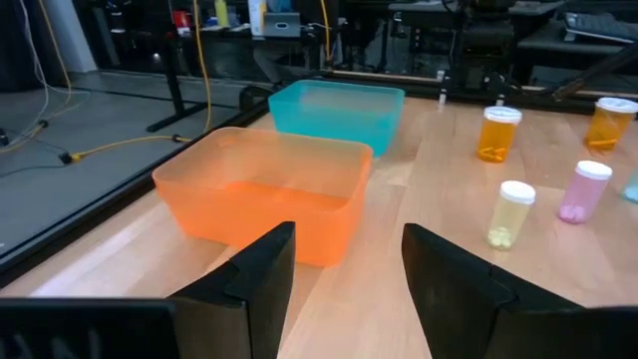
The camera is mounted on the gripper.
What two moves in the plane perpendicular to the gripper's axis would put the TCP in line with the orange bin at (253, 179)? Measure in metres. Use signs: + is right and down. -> (-0.093, 0.073)
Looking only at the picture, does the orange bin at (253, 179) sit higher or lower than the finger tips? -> higher
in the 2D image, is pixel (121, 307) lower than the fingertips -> yes
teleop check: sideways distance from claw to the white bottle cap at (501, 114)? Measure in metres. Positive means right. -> 0.220
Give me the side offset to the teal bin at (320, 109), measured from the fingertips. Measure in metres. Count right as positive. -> -0.013
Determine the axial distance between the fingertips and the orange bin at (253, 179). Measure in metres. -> 0.270
